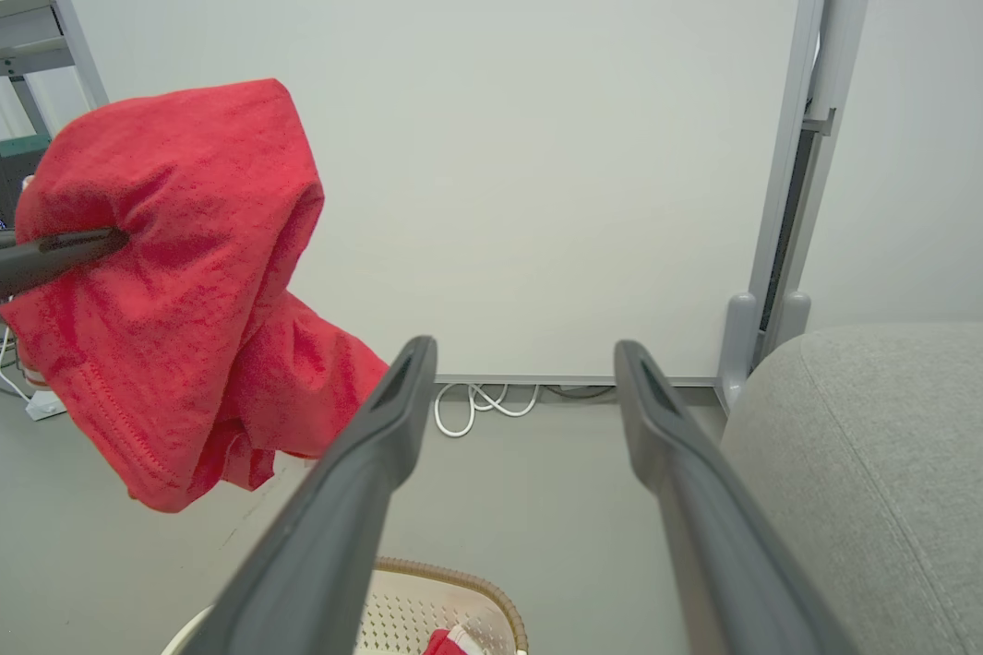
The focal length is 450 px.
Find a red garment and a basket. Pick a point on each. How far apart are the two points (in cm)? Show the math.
Red garment: at (202, 375), depth ≈ 16.9 cm
Basket: at (424, 598), depth ≈ 43.9 cm
Gap across the image ≈ 24.8 cm
Depth gap = 43.9 - 16.9 = 27.0 cm
Total distance = √(gap across the image² + depth gap²) = √(24.8² + 27.0²) = 36.7 cm
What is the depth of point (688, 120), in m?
0.577
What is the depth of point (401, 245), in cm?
71.2
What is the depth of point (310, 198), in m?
0.183
